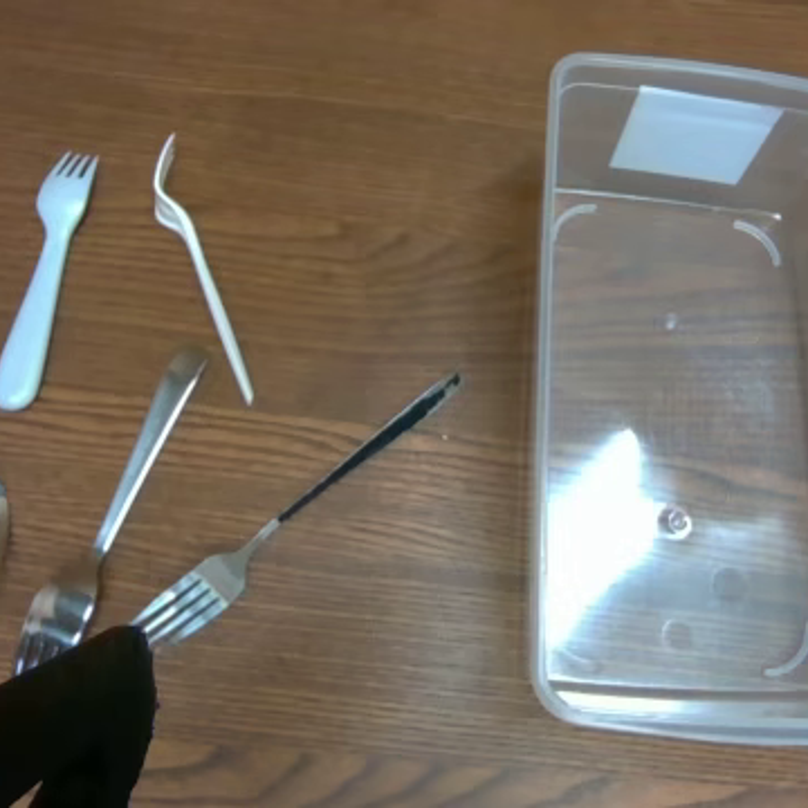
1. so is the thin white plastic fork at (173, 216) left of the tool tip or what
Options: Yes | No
Yes
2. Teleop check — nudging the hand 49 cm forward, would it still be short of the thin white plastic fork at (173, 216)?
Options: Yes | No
No
